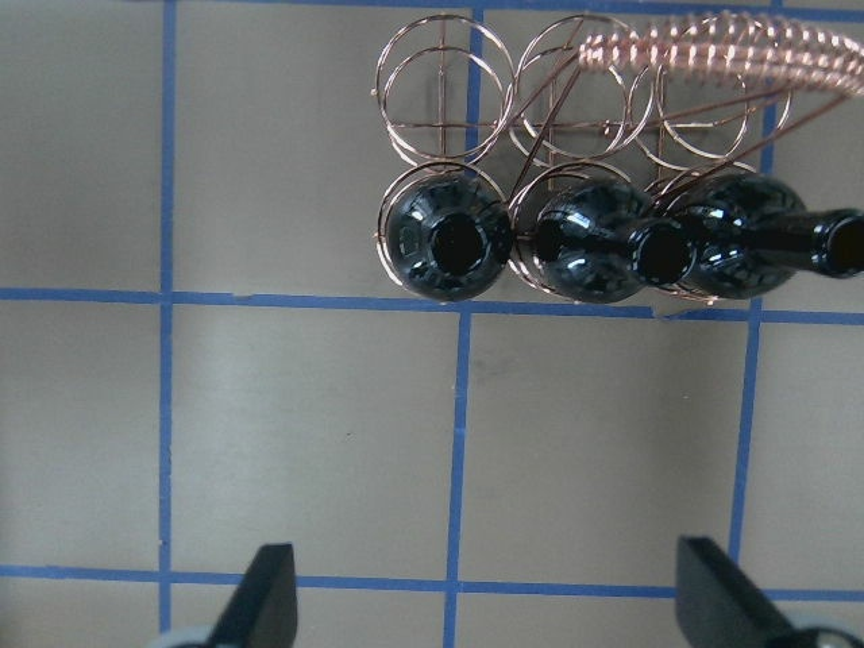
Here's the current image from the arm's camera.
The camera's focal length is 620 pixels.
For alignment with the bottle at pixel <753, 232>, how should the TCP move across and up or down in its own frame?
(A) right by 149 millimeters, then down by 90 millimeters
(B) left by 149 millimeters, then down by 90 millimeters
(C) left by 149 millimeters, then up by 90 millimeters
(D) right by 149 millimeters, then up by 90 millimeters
D
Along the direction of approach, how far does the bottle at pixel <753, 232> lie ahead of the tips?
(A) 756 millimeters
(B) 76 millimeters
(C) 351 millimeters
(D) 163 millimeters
D
